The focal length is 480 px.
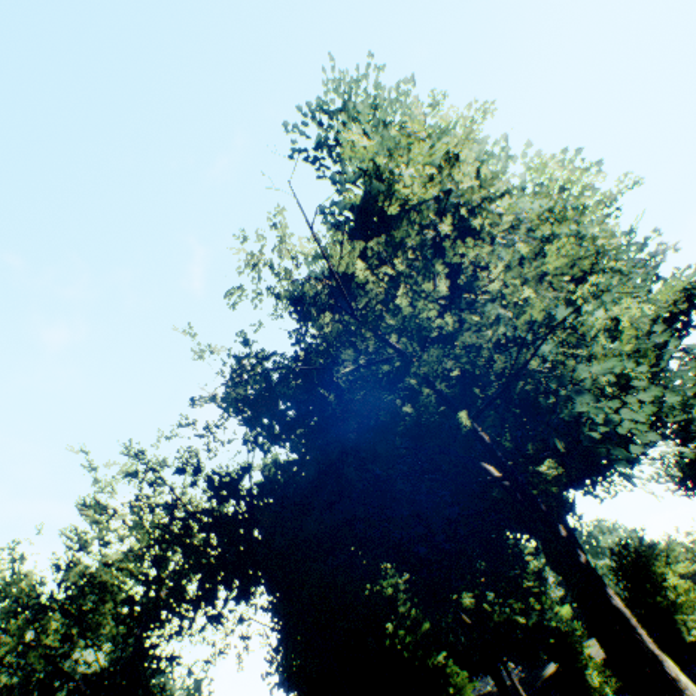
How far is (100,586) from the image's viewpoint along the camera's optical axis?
27061 millimetres

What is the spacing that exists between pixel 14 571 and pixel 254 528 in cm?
1797

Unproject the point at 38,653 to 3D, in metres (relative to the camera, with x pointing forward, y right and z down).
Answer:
(22.74, -16.86, 16.61)

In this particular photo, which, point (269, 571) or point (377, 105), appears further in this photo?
point (377, 105)

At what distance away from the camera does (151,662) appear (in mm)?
35952

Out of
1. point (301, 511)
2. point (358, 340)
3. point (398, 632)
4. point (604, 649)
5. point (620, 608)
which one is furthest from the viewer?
point (398, 632)

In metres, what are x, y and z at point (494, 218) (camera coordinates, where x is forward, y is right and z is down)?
(15.45, 4.30, -3.81)

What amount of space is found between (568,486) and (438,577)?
11.8 metres

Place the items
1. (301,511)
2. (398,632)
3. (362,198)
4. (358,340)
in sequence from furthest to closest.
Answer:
1. (398,632)
2. (362,198)
3. (301,511)
4. (358,340)

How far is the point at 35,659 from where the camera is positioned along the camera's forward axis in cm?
2265

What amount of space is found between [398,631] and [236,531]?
38.2 metres

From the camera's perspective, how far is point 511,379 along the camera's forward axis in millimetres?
14774

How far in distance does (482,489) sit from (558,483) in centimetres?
267

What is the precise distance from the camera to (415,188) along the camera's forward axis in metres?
17.5

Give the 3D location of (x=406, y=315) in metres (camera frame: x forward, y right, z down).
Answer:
(15.58, 1.75, -0.96)

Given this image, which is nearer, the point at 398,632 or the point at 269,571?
the point at 269,571

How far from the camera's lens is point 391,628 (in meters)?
50.1

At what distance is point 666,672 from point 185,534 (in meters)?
16.9

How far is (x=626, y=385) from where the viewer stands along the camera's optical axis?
24.6 meters

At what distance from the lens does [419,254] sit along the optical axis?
14936mm

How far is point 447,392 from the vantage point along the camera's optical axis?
56.6 feet

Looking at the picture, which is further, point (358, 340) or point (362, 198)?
point (362, 198)

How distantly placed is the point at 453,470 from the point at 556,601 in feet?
188
